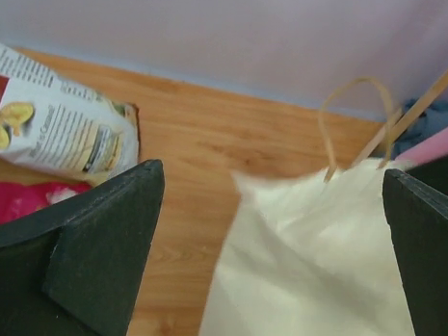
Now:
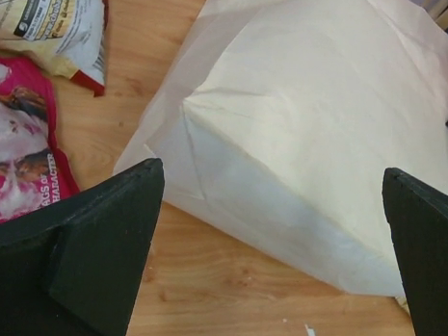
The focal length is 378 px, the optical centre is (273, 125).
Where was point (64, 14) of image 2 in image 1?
[113, 155]
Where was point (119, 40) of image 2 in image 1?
hidden
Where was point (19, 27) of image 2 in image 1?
[86, 166]
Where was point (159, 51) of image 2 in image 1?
[176, 170]
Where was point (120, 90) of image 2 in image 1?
hidden
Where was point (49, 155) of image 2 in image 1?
hidden
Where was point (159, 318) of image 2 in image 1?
out of view
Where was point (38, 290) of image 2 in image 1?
on the gripper
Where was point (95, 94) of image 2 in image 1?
hidden
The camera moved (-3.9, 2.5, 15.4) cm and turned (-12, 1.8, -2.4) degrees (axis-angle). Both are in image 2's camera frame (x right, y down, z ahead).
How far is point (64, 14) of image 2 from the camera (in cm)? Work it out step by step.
Match in image 1: (113, 155)
Lens distortion: small
Corrected for the turn = (113, 155) rotated by (12, -1.8, 2.4) degrees = (98, 68)
Parallax in y = 68 − 14 = 54 px
Pixels from centre = 68 − 125 = -57 px
Depth = (focal length × move down − pixels from centre × move ahead) ÷ parallax = (378 × 2.5 − (-57) × 15.4) ÷ 54 = (945 − (-877.8)) ÷ 54 = 1822.8 ÷ 54 = 33.8 cm
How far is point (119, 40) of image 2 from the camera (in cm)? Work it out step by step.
Match in image 1: hidden, so can't triangulate
Estimated depth ≈ 41.8 cm
